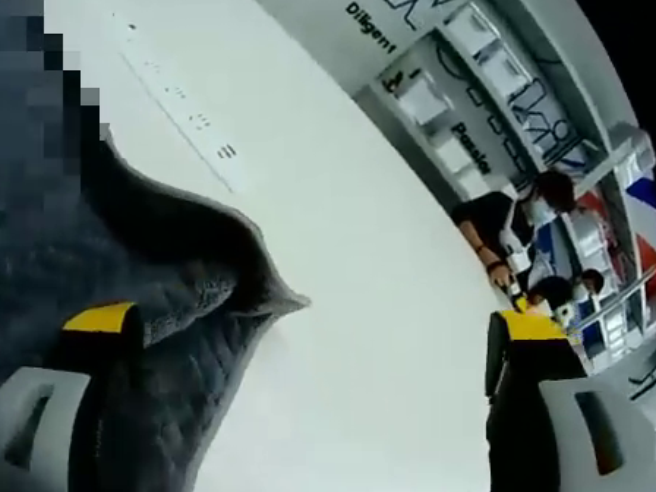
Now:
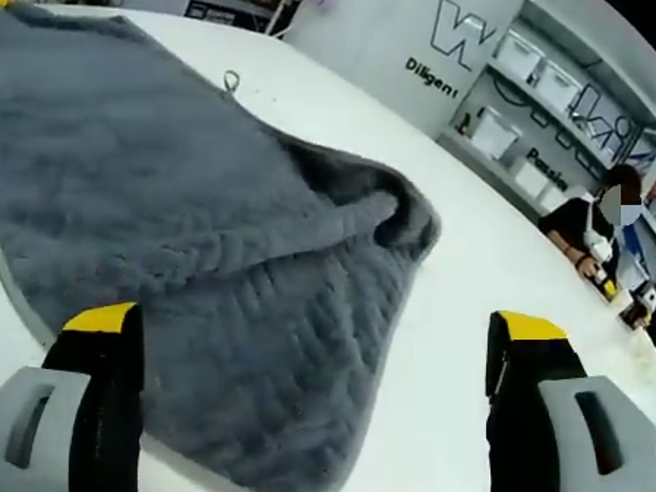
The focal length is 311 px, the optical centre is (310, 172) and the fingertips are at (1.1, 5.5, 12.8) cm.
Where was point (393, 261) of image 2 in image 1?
[210, 356]
